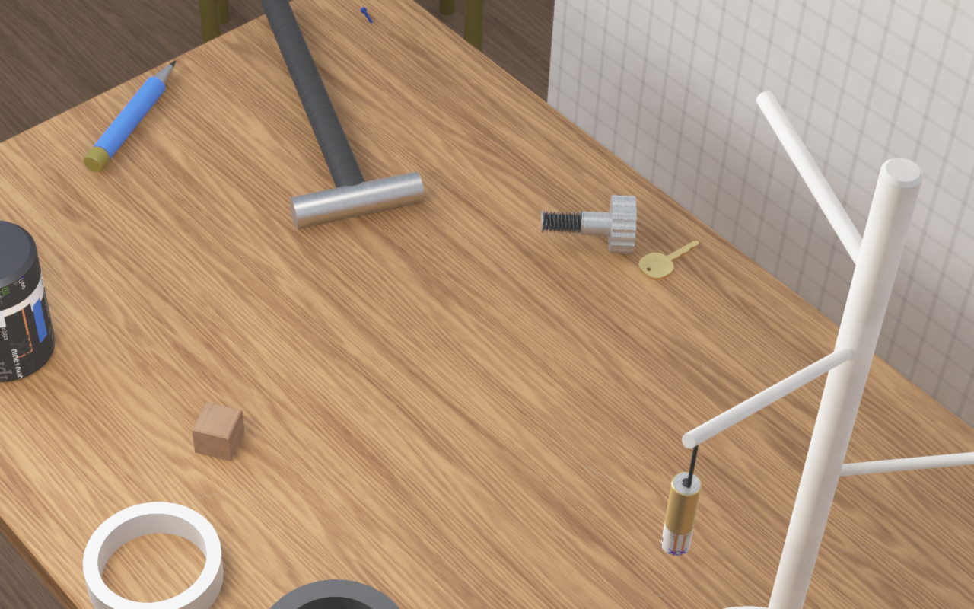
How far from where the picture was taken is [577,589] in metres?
1.333

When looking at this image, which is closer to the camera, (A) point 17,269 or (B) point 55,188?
(A) point 17,269

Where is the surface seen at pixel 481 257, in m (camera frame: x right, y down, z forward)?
(-0.005, -0.039, 1.553)

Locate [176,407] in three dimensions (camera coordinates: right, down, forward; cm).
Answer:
(-23.7, 7.9, 143.3)

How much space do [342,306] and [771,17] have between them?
57.4 cm

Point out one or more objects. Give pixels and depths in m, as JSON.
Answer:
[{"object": "battery", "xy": [680, 514], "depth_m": 0.900}, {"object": "hammer", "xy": [332, 140], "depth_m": 1.607}]

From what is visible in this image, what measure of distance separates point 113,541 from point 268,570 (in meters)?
0.112

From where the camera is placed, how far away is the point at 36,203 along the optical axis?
1578 mm

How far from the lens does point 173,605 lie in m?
1.284

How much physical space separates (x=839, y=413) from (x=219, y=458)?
54.6cm

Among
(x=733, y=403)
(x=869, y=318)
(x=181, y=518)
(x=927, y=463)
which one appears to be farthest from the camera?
(x=733, y=403)

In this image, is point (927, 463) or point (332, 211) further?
point (332, 211)

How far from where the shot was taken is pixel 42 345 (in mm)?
1439

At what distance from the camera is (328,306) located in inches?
59.44

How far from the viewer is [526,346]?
1488 mm

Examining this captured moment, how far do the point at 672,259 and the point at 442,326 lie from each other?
0.673 ft

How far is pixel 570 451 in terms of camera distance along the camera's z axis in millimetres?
1417

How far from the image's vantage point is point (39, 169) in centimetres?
160.7
